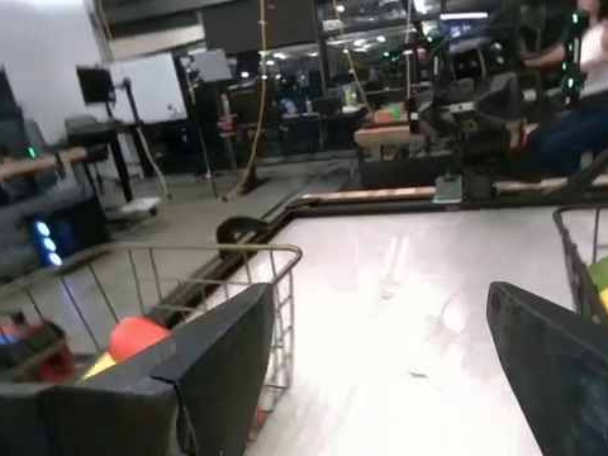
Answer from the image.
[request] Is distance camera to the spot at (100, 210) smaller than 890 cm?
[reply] Yes
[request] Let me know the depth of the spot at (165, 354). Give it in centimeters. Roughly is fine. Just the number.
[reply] 7
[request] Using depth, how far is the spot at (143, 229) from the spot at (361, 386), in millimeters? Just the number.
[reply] 4124
